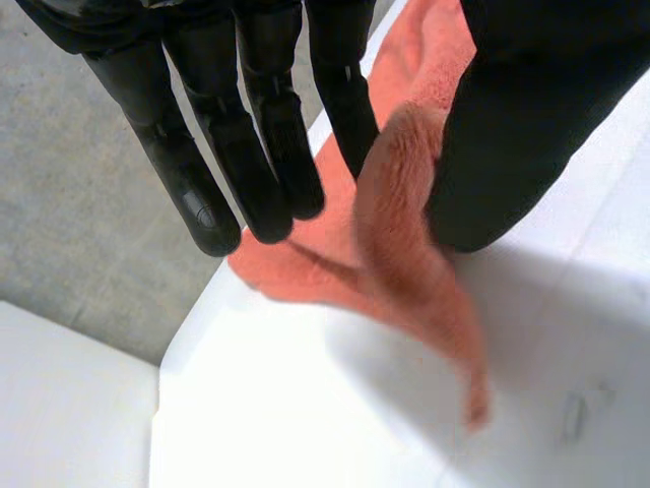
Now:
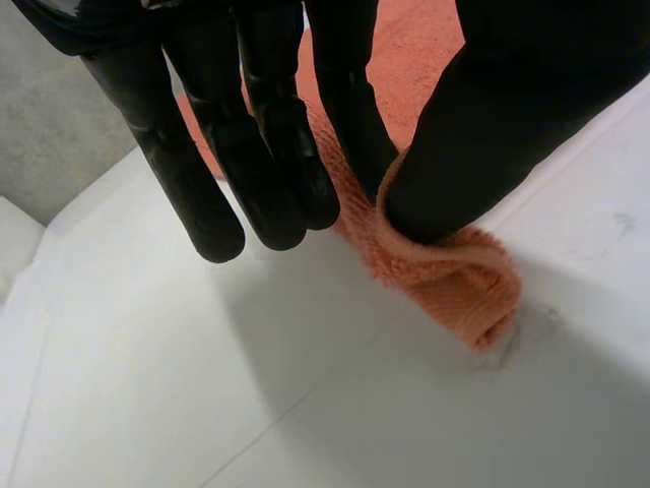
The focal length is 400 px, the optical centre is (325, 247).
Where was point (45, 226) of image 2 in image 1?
[158, 366]
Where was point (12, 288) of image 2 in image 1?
[153, 432]
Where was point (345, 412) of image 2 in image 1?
out of view
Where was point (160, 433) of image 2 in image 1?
out of view
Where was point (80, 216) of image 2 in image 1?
[187, 352]
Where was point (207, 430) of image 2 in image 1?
out of view
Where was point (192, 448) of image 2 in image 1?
out of view
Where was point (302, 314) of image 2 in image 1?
[408, 417]
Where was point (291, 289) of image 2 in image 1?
[392, 394]
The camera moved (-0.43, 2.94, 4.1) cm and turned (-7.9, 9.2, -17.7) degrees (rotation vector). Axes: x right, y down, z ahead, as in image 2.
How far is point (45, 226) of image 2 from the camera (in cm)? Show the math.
In image 1: (158, 366)
Lens distortion: small
Without the rotation = (158, 366) rotated by (7.9, -9.2, 17.7) degrees = (60, 247)
Disparity in y = 247 − 226 = 21 px
Pixels from centre = 247 − 247 = 0 px
Depth = (focal length × move down − pixels from centre × move ahead) ÷ disparity = (400 × 2.94 − 0 × 4.1) ÷ 21 = (1176 − 0) ÷ 21 = 1176 ÷ 21 = 56.0 cm
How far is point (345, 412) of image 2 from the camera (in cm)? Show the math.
In image 1: out of view, so can't triangulate
Estimated depth ≈ 11.4 cm
